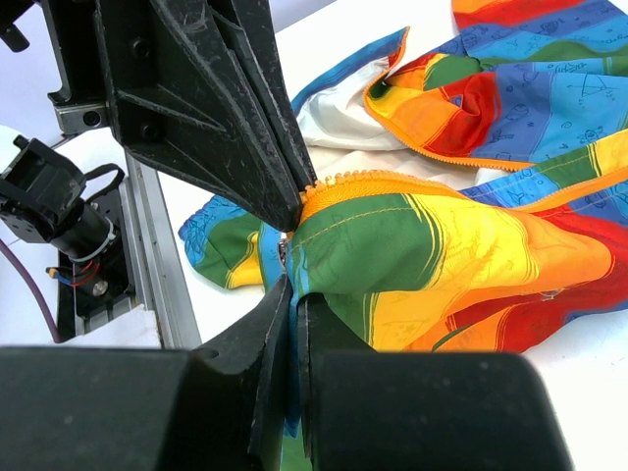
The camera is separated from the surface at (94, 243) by 45.7 cm.
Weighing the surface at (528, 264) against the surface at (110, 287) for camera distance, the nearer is the surface at (528, 264).
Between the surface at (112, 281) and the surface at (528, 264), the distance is 44.1 cm.
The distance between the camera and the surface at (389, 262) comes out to 11.7 cm.
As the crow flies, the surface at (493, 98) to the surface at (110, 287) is 46.2 cm.
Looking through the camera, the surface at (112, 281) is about 44.8 cm away.
